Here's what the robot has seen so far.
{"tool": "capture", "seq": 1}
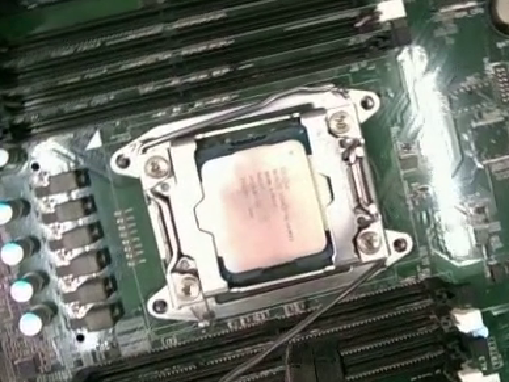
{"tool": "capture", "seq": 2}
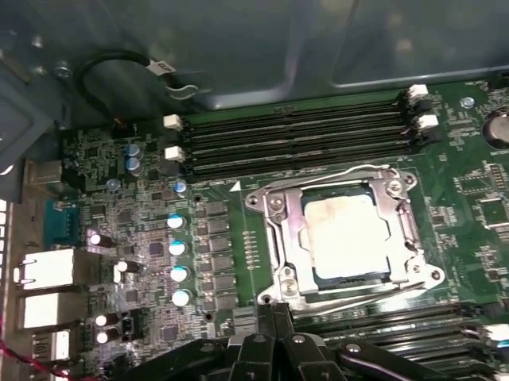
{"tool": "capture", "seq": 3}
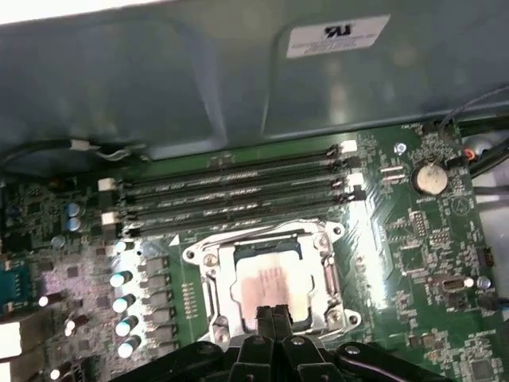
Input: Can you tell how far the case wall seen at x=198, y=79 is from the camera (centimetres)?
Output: 11.6
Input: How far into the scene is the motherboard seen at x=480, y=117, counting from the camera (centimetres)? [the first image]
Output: 19.8
